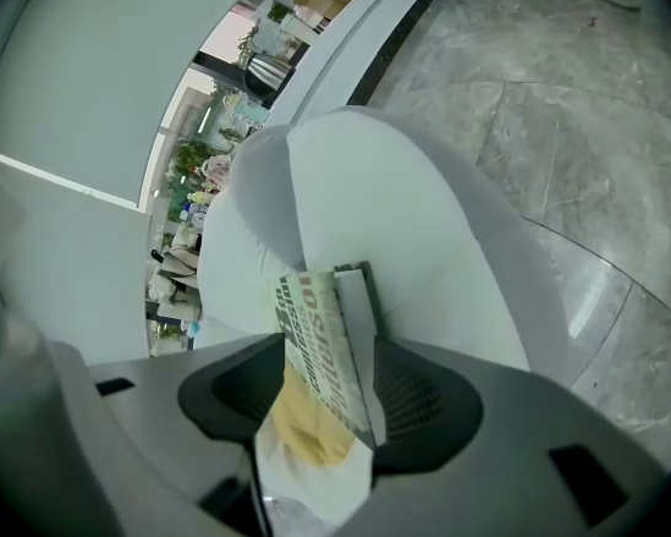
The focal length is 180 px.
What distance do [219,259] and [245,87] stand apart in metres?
0.88

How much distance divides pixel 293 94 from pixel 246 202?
2.165 ft

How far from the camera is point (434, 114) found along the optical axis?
16.99 inches

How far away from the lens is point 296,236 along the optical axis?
12.83 inches

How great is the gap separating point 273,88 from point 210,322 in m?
1.07

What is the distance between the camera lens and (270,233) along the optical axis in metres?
0.35

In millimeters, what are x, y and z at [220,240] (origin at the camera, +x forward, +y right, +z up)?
(470, -329, 75)

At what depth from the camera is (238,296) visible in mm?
517

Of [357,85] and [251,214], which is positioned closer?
[251,214]

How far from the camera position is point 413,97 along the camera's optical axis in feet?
1.66

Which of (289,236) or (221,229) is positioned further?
(221,229)

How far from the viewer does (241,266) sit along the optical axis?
47.4 cm

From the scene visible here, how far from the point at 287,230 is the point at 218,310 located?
44.9 centimetres

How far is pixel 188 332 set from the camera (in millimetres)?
981

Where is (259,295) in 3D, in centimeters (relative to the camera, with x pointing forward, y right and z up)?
(49.4, -21.1, -7.8)

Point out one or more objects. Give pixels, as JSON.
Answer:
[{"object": "seat", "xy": [432, 242]}, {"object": "book", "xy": [323, 341]}]

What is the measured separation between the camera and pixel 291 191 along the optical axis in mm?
263

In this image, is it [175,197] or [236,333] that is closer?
[236,333]
